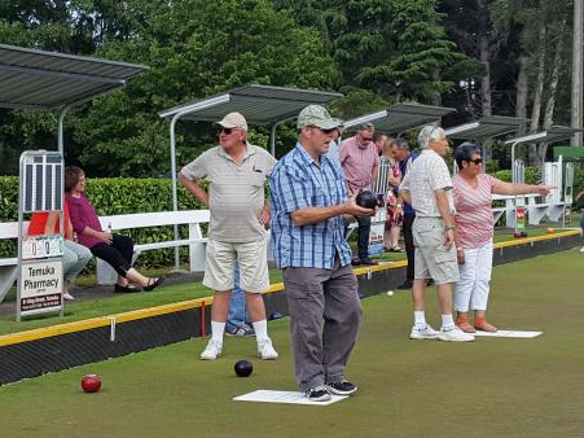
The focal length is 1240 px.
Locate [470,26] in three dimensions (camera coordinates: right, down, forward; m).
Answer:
(7.95, -8.55, 54.89)

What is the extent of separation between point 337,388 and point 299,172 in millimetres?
1274

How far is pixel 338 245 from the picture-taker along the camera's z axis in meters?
7.04

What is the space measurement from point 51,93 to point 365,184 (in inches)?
141

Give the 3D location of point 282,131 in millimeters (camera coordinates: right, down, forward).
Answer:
(-246, -2374, 33604)

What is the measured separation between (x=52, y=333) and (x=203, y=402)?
1738 mm

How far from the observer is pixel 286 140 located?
34852 mm

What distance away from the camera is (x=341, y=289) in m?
7.09

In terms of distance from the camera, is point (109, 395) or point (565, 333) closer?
point (109, 395)

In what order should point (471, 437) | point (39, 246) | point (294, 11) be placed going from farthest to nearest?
1. point (294, 11)
2. point (39, 246)
3. point (471, 437)

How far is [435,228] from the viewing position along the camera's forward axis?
374 inches

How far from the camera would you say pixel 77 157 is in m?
40.1

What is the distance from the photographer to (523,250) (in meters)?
18.0

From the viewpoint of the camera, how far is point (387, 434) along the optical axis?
6117 mm

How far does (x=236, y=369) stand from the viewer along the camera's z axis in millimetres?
7938

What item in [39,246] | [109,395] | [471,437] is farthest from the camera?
[39,246]

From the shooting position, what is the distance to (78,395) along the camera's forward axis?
7443mm

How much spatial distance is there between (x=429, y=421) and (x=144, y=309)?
3784mm

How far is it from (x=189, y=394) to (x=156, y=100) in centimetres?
2780

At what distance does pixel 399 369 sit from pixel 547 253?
11296mm

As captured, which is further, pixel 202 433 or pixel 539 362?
pixel 539 362

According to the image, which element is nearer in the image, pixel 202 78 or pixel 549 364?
pixel 549 364

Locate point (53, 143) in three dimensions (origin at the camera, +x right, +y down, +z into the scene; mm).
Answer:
(-7540, -2398, 39301)
